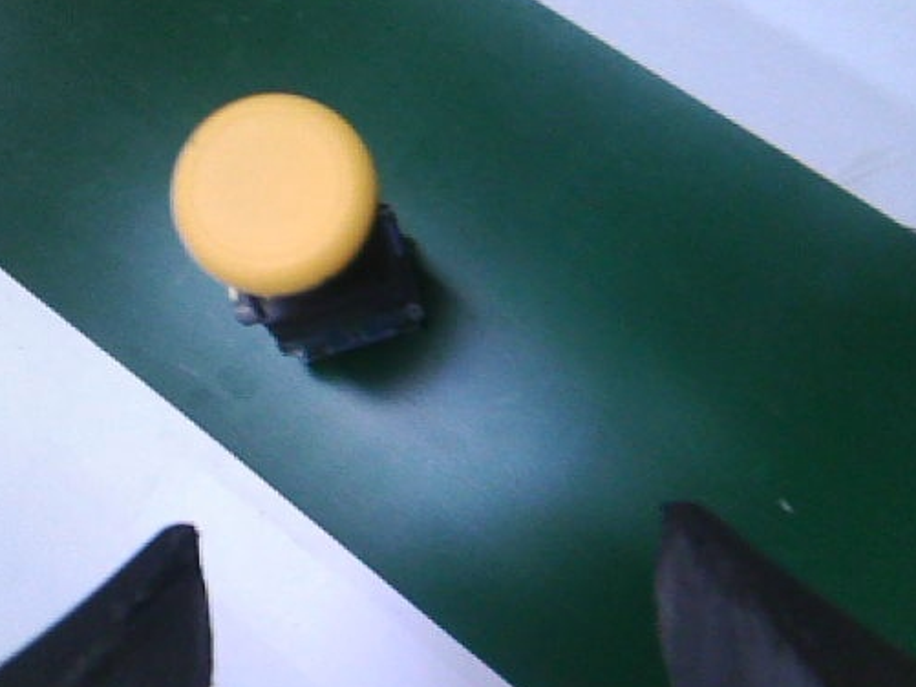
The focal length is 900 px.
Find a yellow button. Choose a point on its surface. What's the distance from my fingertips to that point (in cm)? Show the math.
Where the fingertips would meet: at (444, 586), depth ≈ 11.7 cm
Yellow button: at (275, 185), depth ≈ 15.7 cm
Forward = object depth − fingertip depth = 15.7 − 11.7 = 4.0 cm
Right of the fingertips ≈ -2.8 cm
Down from the fingertips ≈ -5.9 cm
Total distance = √(forward² + right² + down²) = √(4.0² + (-2.8)² + (-5.9)²) = 7.7 cm
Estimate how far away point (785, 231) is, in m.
0.23
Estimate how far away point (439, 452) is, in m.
0.22
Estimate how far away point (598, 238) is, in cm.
23.1
